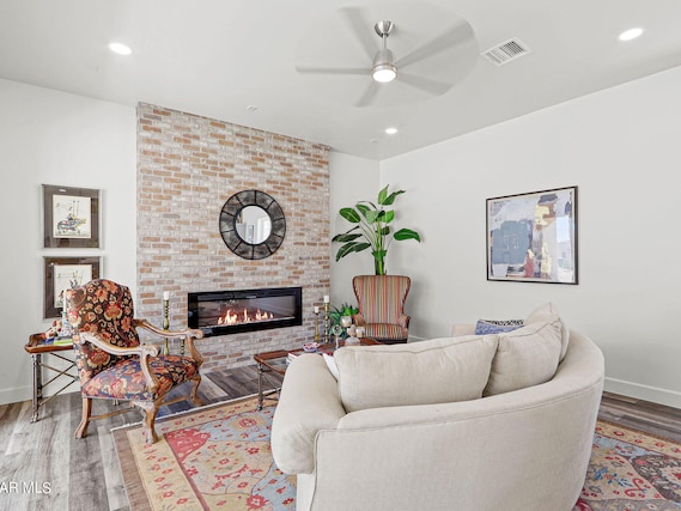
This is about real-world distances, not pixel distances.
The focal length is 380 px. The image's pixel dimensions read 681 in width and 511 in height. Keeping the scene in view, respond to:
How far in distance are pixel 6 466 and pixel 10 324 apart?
4.92 ft

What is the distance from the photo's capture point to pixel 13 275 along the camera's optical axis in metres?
3.33

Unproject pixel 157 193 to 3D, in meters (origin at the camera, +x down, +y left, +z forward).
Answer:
(-0.62, 1.83, 3.88)

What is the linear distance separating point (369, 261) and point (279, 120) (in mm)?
2461

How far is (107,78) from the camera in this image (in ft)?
10.7

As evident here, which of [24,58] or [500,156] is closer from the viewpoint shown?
[24,58]

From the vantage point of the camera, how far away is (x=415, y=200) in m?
5.26

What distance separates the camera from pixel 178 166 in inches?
158

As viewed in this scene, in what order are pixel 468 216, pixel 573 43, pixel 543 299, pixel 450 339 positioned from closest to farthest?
pixel 450 339
pixel 573 43
pixel 543 299
pixel 468 216

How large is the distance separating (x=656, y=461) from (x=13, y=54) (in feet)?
16.9

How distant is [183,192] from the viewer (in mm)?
4026

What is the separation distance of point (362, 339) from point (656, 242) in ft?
8.61

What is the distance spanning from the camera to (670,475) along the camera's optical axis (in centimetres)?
208

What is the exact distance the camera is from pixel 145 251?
380 cm

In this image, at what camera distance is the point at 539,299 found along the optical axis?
3901 mm

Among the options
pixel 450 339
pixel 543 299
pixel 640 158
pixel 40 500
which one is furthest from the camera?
pixel 543 299

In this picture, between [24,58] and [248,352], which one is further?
[248,352]

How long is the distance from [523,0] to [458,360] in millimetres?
2131

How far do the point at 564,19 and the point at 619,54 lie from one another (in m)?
0.76

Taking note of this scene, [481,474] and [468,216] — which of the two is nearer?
[481,474]

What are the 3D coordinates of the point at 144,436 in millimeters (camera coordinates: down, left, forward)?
(1215, 1315, 2596)

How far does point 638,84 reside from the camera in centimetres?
318

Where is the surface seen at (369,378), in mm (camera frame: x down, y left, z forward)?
(434, -102, 1338)
